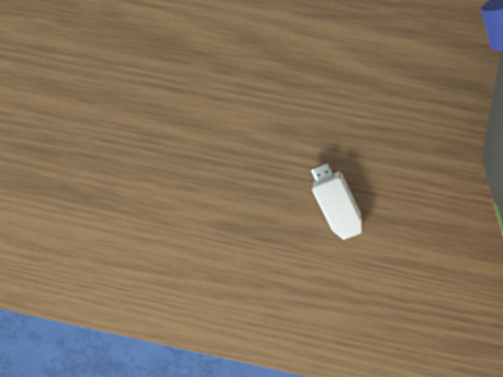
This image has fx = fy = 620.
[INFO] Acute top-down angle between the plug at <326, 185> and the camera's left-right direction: 63°
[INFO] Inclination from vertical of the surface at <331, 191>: 90°
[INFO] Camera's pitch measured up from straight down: 25°
